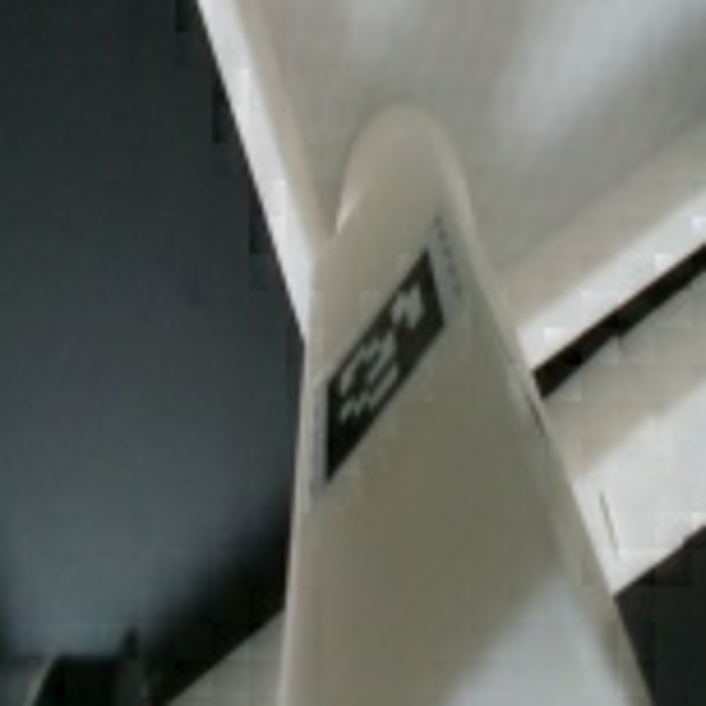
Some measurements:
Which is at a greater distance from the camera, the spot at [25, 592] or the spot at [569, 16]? The spot at [25, 592]
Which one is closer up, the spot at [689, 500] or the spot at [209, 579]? The spot at [689, 500]
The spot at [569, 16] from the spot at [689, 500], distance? 7.2 centimetres
